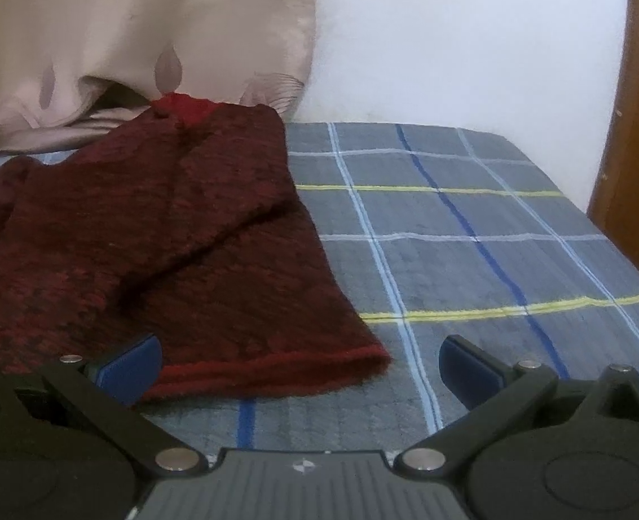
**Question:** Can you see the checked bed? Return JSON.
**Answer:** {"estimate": true}

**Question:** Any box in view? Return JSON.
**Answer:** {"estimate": false}

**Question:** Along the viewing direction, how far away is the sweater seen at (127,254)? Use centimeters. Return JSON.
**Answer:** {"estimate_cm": 26.5}

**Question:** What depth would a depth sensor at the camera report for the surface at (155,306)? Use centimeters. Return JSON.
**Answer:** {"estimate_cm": 25.4}

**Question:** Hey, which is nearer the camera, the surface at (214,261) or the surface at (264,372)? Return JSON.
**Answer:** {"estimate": "surface at (264,372)"}

